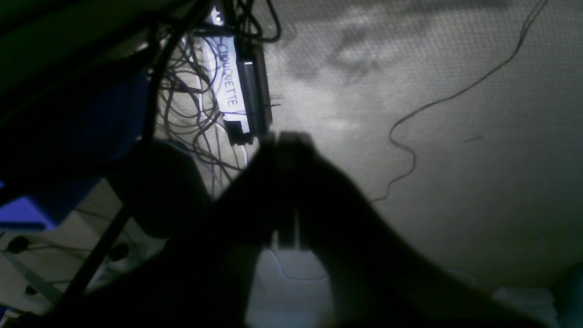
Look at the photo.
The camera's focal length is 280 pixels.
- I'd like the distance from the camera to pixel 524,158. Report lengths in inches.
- 31.2 inches
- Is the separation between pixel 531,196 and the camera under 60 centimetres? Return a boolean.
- false
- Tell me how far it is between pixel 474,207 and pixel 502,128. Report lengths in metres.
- 0.300 metres
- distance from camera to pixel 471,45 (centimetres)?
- 62.0 centimetres
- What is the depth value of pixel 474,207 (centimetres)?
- 91.1 centimetres
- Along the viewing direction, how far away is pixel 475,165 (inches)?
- 31.9 inches
